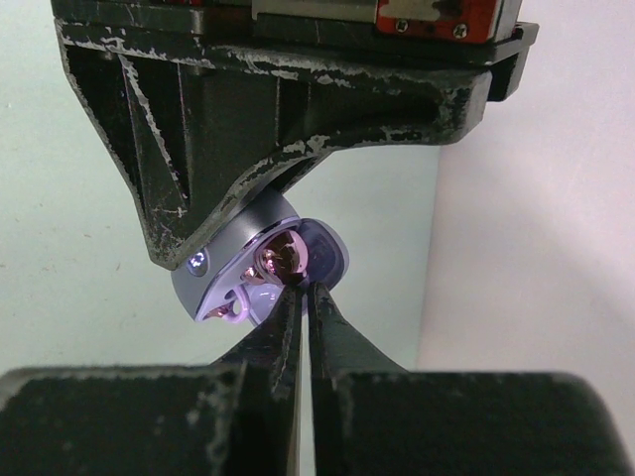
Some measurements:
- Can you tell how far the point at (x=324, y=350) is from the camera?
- 8.4 cm.
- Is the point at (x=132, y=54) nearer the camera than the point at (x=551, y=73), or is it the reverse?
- The point at (x=132, y=54).
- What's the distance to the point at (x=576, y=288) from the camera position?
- 53.2 cm.
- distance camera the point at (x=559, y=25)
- 51.9 cm.
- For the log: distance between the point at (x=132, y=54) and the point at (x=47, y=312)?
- 31.7 cm.
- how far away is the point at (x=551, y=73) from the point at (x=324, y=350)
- 57.6 cm.
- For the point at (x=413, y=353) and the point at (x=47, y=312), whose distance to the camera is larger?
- The point at (x=413, y=353).
